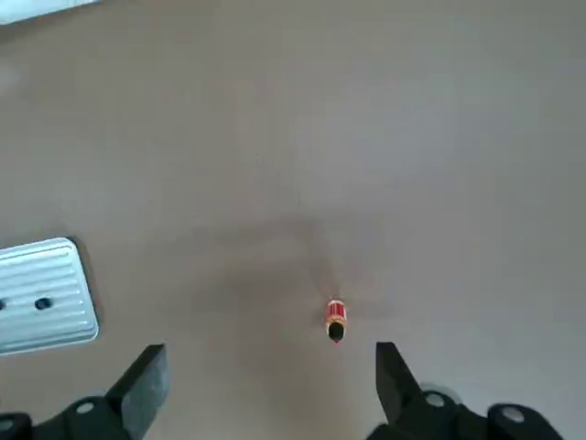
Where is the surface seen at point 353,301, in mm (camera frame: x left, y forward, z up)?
(-101, 600, -135)

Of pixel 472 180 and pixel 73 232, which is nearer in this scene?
pixel 472 180

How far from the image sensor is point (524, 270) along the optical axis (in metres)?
0.560

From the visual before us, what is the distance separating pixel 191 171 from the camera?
60.4 centimetres

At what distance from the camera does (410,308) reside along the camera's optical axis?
1.934ft

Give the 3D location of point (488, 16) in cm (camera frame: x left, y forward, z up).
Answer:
(-28.7, 52.0, 30.2)

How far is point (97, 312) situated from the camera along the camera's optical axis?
25.95 inches

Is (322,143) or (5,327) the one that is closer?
(322,143)

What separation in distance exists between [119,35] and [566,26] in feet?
2.264

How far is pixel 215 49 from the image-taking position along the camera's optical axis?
57.3 centimetres

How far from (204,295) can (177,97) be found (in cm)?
34.3

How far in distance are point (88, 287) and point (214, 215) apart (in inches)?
11.02

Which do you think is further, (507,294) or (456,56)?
(507,294)

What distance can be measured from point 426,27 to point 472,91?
11.9 centimetres

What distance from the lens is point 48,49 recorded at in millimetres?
606

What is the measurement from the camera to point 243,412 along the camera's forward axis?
0.651 meters

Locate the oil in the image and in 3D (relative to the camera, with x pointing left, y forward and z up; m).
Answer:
(335, 322), at (-0.061, 0.520, -0.148)

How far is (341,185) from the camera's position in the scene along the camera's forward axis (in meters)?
0.578
